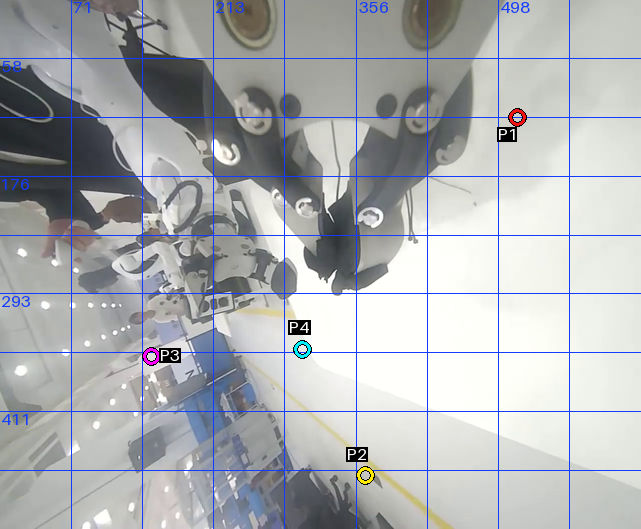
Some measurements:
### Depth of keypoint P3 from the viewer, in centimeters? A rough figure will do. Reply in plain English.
Around 495 cm.

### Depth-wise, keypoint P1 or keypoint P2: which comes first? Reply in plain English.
It's keypoint P1.

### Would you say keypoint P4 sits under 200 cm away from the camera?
no

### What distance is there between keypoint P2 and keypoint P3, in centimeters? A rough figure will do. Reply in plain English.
510 cm

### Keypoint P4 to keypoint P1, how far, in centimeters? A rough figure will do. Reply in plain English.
I'd say 274 cm.

